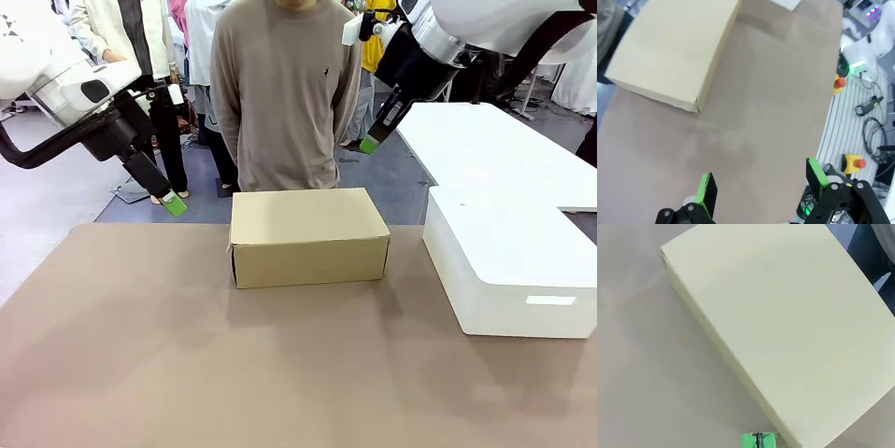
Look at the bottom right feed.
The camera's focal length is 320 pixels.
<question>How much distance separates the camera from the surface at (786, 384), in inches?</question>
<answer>15.0 in.</answer>
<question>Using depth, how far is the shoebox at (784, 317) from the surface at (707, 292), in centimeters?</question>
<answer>10.3 cm.</answer>
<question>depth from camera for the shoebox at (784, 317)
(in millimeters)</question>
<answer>397 mm.</answer>
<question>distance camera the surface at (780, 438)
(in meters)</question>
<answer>0.484 m.</answer>
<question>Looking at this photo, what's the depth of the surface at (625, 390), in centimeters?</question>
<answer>47.8 cm.</answer>
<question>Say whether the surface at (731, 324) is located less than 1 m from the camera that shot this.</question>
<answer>Yes.</answer>
